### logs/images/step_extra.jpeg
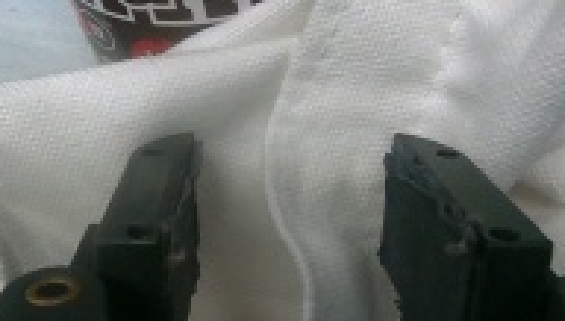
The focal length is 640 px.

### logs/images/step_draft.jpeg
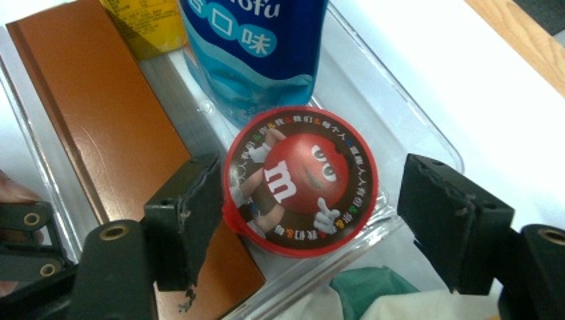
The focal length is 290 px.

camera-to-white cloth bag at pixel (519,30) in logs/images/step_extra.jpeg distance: 10 centimetres
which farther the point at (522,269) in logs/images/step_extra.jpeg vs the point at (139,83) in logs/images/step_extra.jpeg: the point at (139,83) in logs/images/step_extra.jpeg
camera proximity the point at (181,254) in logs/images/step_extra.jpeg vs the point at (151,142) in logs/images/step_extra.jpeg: the point at (181,254) in logs/images/step_extra.jpeg
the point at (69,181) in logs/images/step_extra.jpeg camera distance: 9 centimetres
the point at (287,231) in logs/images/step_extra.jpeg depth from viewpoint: 10 centimetres
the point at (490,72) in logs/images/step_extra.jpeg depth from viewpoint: 10 centimetres
